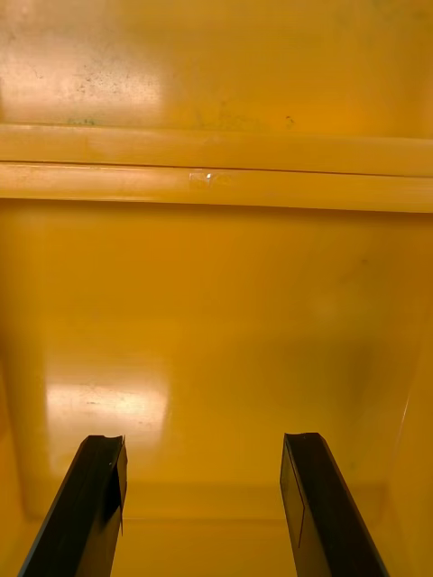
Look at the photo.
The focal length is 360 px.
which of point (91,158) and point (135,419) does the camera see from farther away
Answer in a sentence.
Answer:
Point (135,419) is the more distant one.
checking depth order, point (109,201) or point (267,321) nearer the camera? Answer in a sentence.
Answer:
That's point (109,201).
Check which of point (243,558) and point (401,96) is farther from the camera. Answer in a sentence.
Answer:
The more distant is point (243,558).
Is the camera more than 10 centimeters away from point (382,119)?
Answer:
Yes.
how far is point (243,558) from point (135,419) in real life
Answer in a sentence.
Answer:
It's about 14.6 centimeters.
